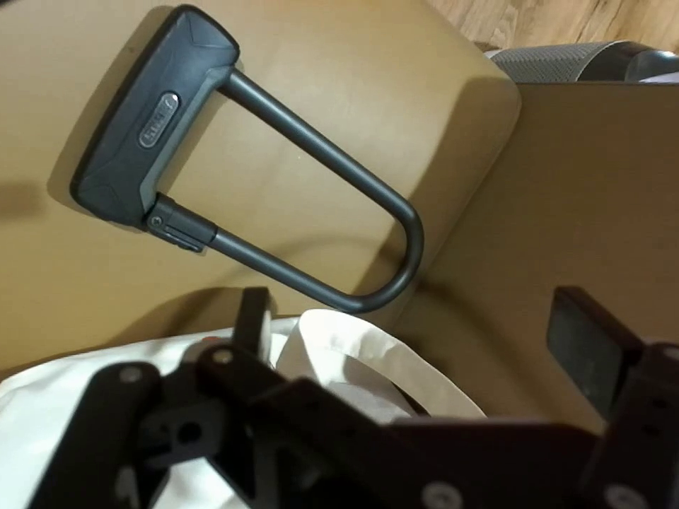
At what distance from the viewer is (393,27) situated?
386mm

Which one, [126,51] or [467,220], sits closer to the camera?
[126,51]

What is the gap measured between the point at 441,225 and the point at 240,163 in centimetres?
21.5

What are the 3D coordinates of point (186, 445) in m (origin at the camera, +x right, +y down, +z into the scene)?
(-0.034, 0.042, 0.113)

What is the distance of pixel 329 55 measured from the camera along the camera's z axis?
1.211 feet

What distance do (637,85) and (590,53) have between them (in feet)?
0.477

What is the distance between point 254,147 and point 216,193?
4.2 centimetres

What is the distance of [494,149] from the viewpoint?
486mm

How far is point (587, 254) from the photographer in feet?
1.298

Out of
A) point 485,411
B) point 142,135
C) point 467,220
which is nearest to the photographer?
point 142,135

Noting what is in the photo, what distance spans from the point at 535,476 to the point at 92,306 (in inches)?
13.07

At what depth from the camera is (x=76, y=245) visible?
33.2cm

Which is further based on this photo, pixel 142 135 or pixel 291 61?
pixel 291 61

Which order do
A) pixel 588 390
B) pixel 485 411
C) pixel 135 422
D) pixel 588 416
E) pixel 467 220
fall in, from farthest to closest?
pixel 467 220, pixel 485 411, pixel 588 416, pixel 588 390, pixel 135 422

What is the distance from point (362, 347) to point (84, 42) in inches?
10.44

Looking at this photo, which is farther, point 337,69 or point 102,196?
point 337,69

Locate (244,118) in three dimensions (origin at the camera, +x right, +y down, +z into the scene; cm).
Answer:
(-6.6, -9.4, 35.5)

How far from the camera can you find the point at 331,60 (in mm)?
371

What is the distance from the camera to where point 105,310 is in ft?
1.161

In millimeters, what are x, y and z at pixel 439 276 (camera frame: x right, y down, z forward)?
(96, 21, 506)

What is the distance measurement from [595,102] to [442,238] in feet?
0.557

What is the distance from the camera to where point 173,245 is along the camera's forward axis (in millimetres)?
360

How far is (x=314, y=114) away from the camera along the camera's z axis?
377 mm
